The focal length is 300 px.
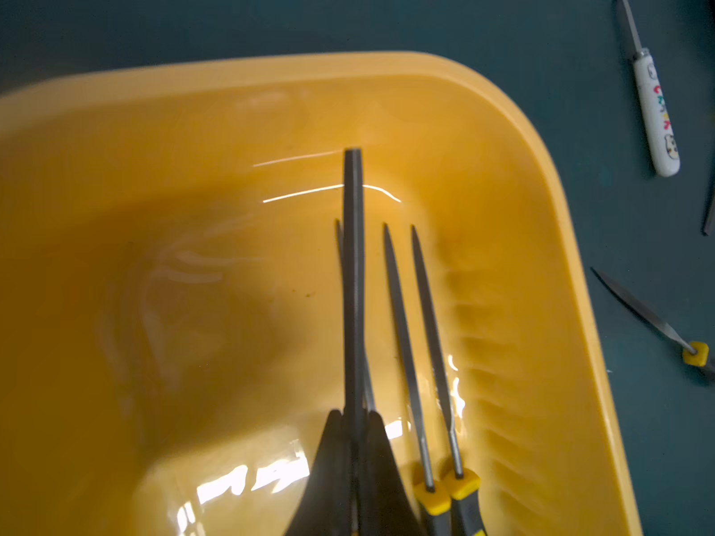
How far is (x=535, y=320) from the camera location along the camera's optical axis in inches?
4.28

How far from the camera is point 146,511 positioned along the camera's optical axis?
0.105 meters

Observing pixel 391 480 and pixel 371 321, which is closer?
pixel 391 480

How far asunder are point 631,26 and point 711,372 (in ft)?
0.834

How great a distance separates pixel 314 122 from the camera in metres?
0.092

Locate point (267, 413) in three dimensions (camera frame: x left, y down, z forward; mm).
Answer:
(37, 55, 124)

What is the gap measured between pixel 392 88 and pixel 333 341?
94 mm

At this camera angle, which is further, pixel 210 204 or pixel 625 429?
pixel 625 429

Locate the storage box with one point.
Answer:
(118, 233)

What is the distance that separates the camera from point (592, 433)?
3.93 inches

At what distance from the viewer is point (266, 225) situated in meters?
0.125

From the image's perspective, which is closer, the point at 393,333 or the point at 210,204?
the point at 210,204

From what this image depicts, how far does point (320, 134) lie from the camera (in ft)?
0.326

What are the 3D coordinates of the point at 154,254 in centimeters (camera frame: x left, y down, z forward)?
(7.3, -0.5, 10.8)

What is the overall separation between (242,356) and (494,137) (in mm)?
118

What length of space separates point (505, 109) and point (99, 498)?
0.542 feet

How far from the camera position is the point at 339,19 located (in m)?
0.144

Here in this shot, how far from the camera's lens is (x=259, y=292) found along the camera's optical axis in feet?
0.405
